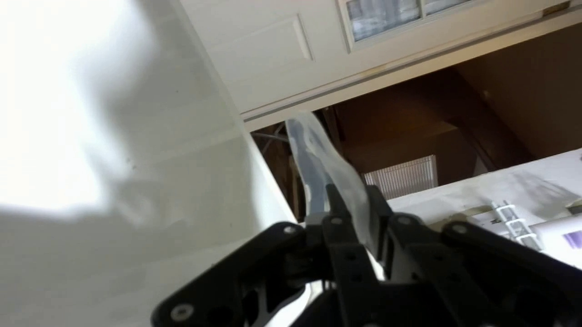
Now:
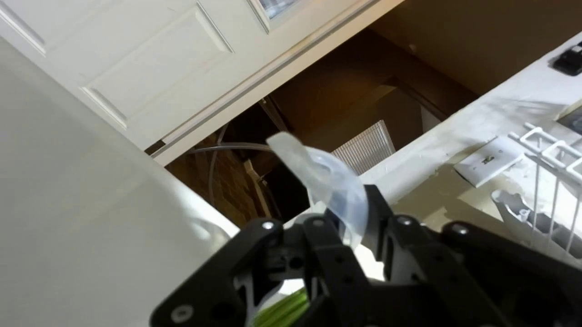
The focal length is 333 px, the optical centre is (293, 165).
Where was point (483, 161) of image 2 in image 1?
[491, 221]
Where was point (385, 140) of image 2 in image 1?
[430, 175]
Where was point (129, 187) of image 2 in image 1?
[247, 163]
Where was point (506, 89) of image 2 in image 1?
[537, 167]
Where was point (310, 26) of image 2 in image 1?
[388, 56]
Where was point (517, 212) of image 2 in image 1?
hidden
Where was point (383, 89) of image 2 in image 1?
[444, 126]
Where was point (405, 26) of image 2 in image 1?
[486, 72]
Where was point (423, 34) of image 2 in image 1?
[502, 85]
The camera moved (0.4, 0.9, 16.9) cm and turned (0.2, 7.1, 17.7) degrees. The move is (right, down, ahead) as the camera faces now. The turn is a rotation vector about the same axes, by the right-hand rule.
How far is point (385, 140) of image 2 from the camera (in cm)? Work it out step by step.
In image 1: (430, 175)
Lens distortion: small
Without the rotation = (430, 175) rotated by (-0.2, -7.1, -17.7) degrees = (381, 141)
Shift in x = 381 - 385 = -4 px, too small to triangulate
Depth ≈ 427.7 cm
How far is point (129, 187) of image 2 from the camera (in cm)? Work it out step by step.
In image 1: (247, 163)
Lens distortion: small
Without the rotation = (247, 163) rotated by (-0.2, -7.1, -17.7) degrees = (206, 185)
Shift in x = 206 - 129 = 77 px
Pixels from centre = 206 - 293 = -87 px
Depth = (focal length · move right - pixels from centre · move ahead) / shift = (333 · 0.4 - (-87) · 16.9) / 77 = (133.2 - (-1470.3)) / 77 = 1603.5 / 77 = 20.8 cm
